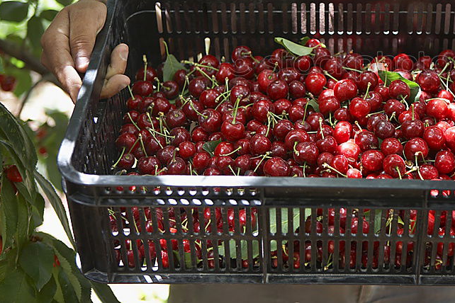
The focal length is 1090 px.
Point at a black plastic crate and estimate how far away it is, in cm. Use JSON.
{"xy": [317, 199], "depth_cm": 97.7}
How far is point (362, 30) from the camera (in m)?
1.305
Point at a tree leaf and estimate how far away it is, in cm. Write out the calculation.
Location: (54, 202)
Endpoints: (36, 170), (74, 241)
Apparent size = √((74 − 36)² + (241 − 170)²) = 81 px
Actual size ≈ 8.2 cm
Distance = focal length × actual size / apparent size = 1090 × 8.2 / 81 = 110.3 cm
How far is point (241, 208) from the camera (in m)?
0.977
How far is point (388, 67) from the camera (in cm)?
128.2
